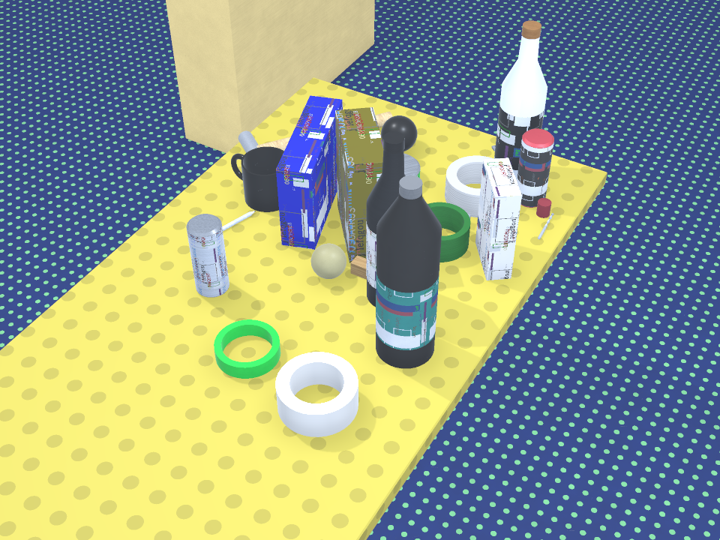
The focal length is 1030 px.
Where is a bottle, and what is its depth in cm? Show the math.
Location: (407, 278)
Edge pixels: (376, 271), (439, 272)
Size in the image = sqrt((439 - 376)^2 + (272 - 271)^2) = 63 px
True size: about 8.6 cm
Depth = focal length * true size / size in the image = 1030 * 8.6 / 63 = 140.6 cm
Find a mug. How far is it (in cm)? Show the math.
Location: (256, 184)
Edge pixels: (252, 208), (258, 148)
Size in the image = sqrt((258 - 252)^2 + (208 - 148)^2) = 60 px
True size: about 10.7 cm
Depth = focal length * true size / size in the image = 1030 * 10.7 / 60 = 183.7 cm
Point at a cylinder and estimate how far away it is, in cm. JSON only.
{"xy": [544, 208], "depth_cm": 174.0}
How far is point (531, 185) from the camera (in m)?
1.739
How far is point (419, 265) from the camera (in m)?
1.367
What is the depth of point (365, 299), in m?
1.611
